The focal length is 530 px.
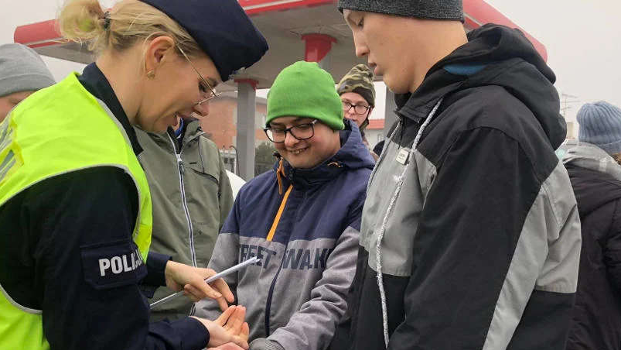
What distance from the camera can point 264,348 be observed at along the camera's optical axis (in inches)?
68.1

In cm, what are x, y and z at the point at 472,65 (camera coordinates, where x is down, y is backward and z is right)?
(-26, -124, 38)

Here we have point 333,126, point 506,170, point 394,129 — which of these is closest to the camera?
point 506,170

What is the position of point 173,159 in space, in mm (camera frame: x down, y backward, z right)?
(-75, -2681, -680)

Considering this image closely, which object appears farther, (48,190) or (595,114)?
(595,114)

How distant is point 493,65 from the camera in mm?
1240

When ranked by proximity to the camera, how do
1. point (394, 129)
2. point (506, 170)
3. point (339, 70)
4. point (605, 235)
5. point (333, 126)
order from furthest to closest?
1. point (339, 70)
2. point (605, 235)
3. point (333, 126)
4. point (394, 129)
5. point (506, 170)

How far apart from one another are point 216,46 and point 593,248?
7.60 feet

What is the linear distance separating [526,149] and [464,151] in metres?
0.12

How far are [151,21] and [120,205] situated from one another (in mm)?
497

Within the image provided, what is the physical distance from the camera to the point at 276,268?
6.52 feet

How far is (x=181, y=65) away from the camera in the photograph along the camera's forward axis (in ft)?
4.53

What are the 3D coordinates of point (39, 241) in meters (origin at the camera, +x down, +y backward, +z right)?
(0.13, -1.07, -0.54)

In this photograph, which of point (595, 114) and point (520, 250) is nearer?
point (520, 250)

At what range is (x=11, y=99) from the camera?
2.95 meters

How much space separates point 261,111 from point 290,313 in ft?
93.6

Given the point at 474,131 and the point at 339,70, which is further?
the point at 339,70

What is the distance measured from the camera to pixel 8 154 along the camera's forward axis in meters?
1.17

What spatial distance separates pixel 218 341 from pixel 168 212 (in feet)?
3.63

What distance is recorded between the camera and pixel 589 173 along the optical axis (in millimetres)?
2909

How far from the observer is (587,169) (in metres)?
2.95

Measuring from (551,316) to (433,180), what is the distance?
0.39 metres

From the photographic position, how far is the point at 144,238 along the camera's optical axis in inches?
51.8
